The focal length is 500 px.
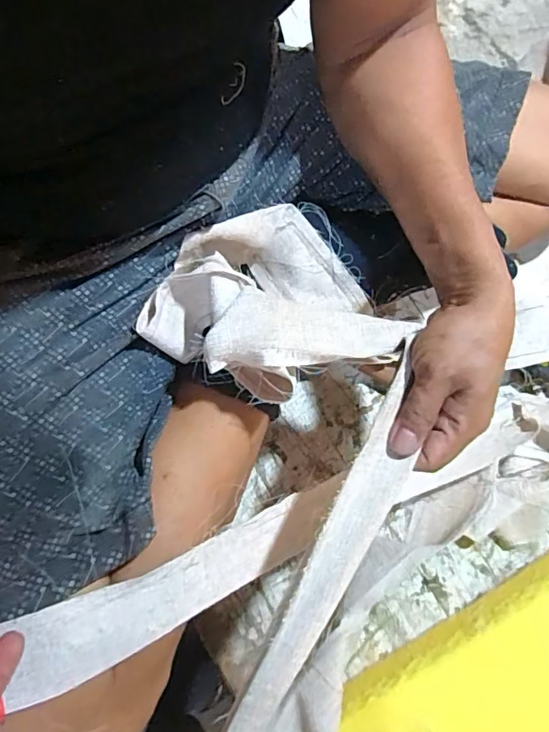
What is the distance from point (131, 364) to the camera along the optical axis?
0.41m

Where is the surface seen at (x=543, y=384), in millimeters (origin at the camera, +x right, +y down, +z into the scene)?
(294, 18, 548)

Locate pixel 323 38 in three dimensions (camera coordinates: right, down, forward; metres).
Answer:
(0.040, -0.265, 0.374)

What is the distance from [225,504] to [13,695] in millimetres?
169

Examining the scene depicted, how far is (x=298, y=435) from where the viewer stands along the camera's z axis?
536 millimetres

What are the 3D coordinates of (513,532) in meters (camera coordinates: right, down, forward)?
(0.244, 0.166, 0.528)

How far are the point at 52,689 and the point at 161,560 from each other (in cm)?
9.2

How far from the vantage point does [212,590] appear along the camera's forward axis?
0.39 m

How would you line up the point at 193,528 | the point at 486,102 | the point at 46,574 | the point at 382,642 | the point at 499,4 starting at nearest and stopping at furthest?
the point at 46,574, the point at 193,528, the point at 486,102, the point at 382,642, the point at 499,4

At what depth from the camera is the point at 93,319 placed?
0.40 meters

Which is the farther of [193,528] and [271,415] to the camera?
[271,415]

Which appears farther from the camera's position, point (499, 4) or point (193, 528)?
point (499, 4)

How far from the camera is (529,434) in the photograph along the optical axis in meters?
0.51

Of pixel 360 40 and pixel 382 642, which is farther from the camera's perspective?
pixel 382 642

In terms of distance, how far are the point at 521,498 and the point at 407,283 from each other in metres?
0.26

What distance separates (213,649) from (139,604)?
19.3 centimetres

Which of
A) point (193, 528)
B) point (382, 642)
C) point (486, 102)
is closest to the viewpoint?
point (193, 528)

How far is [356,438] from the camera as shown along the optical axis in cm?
54.1

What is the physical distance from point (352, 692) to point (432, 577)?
5.04 inches

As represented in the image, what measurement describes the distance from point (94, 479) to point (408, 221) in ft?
1.01

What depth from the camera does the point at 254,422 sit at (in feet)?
1.41

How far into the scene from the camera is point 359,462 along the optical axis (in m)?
0.36

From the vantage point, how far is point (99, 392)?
0.38m
